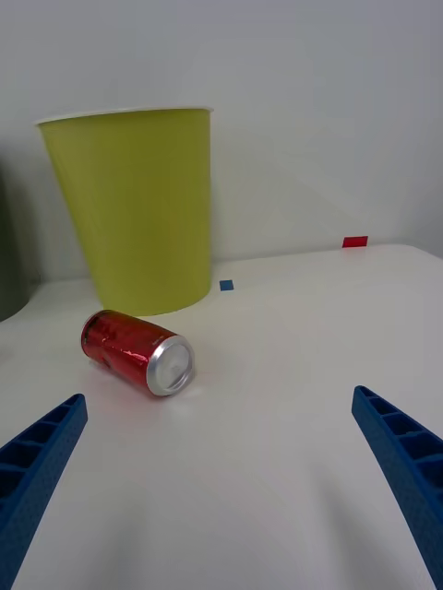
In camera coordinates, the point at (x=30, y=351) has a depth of 0.396 m.
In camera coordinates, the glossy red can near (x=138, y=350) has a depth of 0.294 m.
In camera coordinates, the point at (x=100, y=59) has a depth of 0.478 m.
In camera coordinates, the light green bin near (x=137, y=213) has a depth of 0.391 m.
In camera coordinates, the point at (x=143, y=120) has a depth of 0.347 m.
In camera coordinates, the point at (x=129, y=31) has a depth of 0.468 m.
